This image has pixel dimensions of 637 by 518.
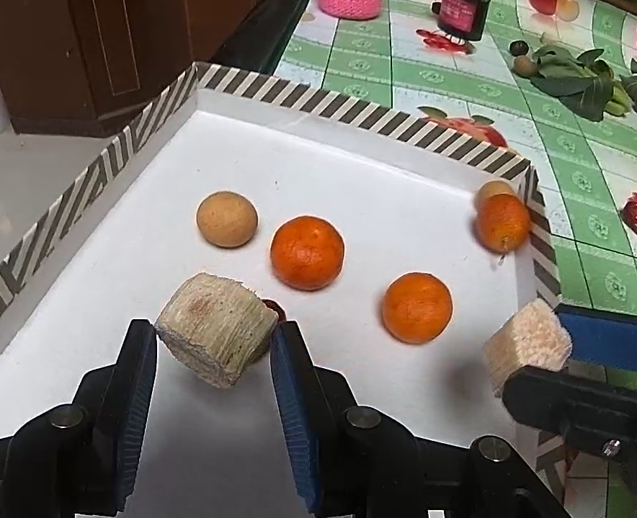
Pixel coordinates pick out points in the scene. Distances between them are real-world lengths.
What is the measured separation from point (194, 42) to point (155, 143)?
4.250 ft

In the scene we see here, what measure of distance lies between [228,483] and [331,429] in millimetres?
84

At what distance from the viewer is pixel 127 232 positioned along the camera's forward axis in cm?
20.2

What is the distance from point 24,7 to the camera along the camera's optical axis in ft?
3.29

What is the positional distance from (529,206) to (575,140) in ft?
0.57

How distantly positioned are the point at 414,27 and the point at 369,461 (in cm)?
50.1

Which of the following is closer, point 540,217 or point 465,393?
point 465,393

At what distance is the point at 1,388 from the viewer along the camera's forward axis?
13.9cm

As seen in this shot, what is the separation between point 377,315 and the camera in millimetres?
202

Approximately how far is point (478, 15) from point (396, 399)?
44.8 cm

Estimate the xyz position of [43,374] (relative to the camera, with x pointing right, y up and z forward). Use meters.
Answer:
(-0.107, -0.049, 0.148)

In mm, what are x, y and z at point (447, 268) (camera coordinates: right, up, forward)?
(69, -6, 229)

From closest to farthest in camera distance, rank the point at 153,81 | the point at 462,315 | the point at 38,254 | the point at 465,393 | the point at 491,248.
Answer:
the point at 38,254 → the point at 465,393 → the point at 462,315 → the point at 491,248 → the point at 153,81

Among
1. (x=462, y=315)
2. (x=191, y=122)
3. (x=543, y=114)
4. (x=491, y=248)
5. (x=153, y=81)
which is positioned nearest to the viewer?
(x=462, y=315)

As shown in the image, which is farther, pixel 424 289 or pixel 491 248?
pixel 491 248

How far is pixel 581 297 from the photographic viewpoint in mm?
235

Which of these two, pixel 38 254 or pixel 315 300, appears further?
pixel 315 300

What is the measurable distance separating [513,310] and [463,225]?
59 millimetres

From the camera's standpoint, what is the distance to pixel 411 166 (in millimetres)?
267

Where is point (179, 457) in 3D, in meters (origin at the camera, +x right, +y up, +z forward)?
(-0.047, -0.074, 0.146)

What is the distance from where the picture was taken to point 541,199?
228mm

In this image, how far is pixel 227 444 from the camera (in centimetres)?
15.3

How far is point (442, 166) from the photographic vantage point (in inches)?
10.37
